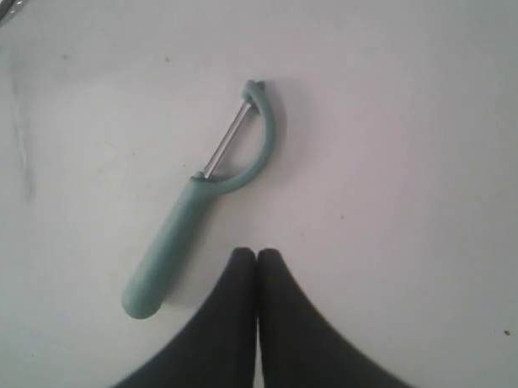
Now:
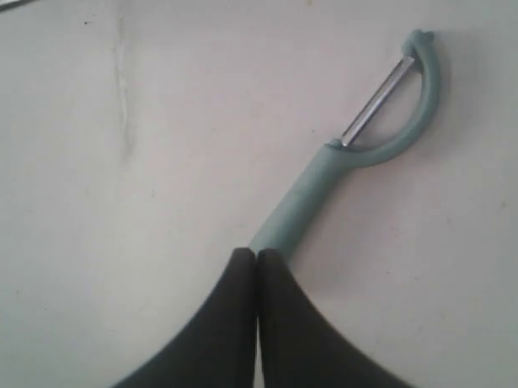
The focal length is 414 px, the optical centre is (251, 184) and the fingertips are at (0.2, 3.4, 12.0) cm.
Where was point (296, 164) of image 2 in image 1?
[171, 195]
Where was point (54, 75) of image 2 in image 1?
out of view
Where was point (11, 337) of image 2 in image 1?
out of view
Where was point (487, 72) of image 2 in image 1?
[311, 111]
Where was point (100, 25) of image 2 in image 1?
out of view
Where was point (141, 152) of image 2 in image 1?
[42, 193]
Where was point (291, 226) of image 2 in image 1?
[169, 250]
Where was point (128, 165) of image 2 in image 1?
[31, 205]
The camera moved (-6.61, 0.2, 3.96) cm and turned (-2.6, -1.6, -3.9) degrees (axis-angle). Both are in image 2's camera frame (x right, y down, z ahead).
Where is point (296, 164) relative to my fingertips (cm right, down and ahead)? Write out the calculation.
Match in image 1: (171, 195)
Lens distortion: small
Without the rotation = (171, 195) rotated by (2.6, 1.6, 3.9) degrees = (183, 171)
Parallax in x = 183 - 296 = -113 px
Pixels from centre = 183 - 251 = -68 px
Depth = (focal length * move right - pixels from centre * move ahead) / parallax = (414 * (-6.61) - (-68) * 3.96) / (-113) = (-2736.54 - (-269.28)) / (-113) = -2467.26 / (-113) = 21.8 cm
Right of the camera = (x - centre x) * depth / focal length = (296 - 251) * 21.8 / 414 = 2.4 cm
Down from the camera = (y - centre y) * depth / focal length = (164 - 184) * 21.8 / 414 = -1.1 cm
From the fingertips = (right, down, depth) - fingertips = (2.4, -1.1, 21.8) - (0.2, 3.4, 12.0) = (2.2, -4.5, 9.8) cm
Between the fingers? no
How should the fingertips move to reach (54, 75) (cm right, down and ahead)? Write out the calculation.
Match in image 1: out of view, so can't triangulate
Depth by eye ~ 23.8 cm
Right of the camera = (x - centre x) * depth / focal length = (54 - 251) * 23.8 / 414 = -11.3 cm
Down from the camera = (y - centre y) * depth / focal length = (75 - 184) * 23.8 / 414 = -6.3 cm
From the fingertips = (right, down, depth) - fingertips = (-11.3, -6.3, 23.8) - (0.2, 3.4, 12.0) = (-11.5, -9.7, 11.8) cm
Between the fingers? no
